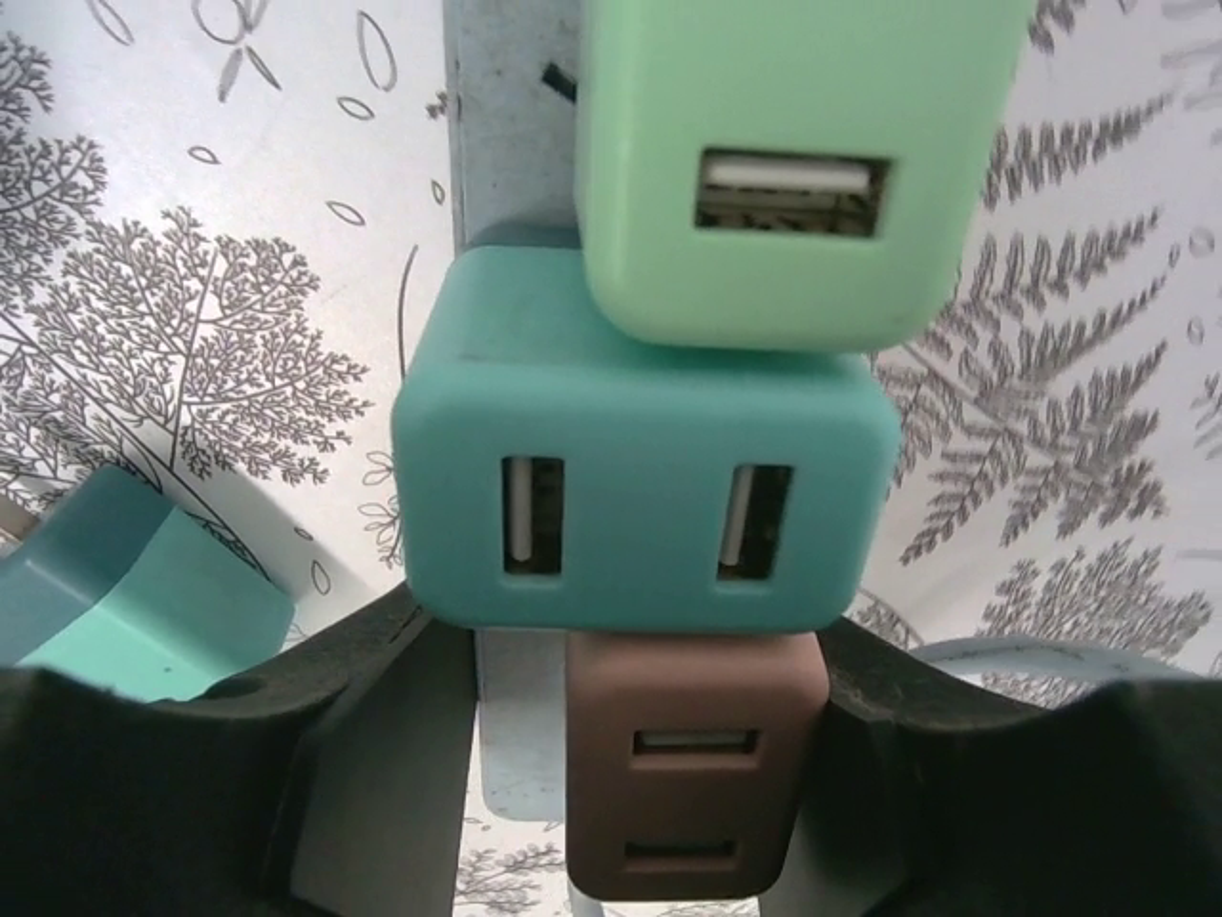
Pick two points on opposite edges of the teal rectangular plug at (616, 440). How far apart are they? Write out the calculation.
Actual size ≈ 4.3 cm
Edges: (393, 433), (897, 450)
Size in pixels = √((897 − 393)² + (450 − 433)²) = 504 px
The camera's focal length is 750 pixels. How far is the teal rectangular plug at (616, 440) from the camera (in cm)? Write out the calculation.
Distance = focal length × actual size / size in pixels = 750 × 4.3 / 504 = 6.4 cm
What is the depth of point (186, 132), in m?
0.11
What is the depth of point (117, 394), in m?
0.13
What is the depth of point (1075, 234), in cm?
12.4
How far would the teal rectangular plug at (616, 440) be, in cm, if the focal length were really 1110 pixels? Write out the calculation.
Distance = focal length × actual size / size in pixels = 1110 × 4.3 / 504 = 9.5 cm
